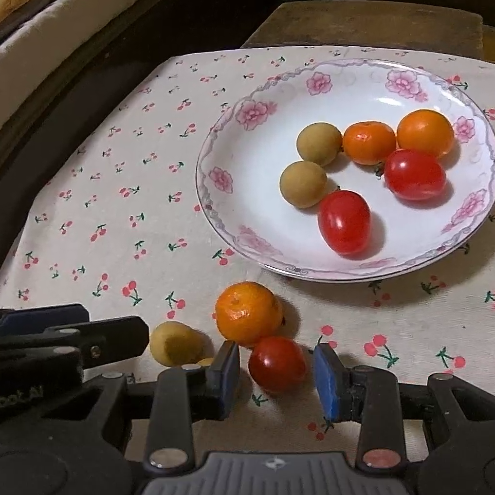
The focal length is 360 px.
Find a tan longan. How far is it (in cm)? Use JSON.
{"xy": [318, 144], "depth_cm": 21.3}
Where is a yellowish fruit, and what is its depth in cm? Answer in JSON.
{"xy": [304, 179], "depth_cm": 20.1}
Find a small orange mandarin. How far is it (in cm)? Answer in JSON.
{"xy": [369, 142], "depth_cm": 20.4}
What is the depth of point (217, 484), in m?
0.05
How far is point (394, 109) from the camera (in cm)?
23.2
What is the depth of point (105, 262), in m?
0.24
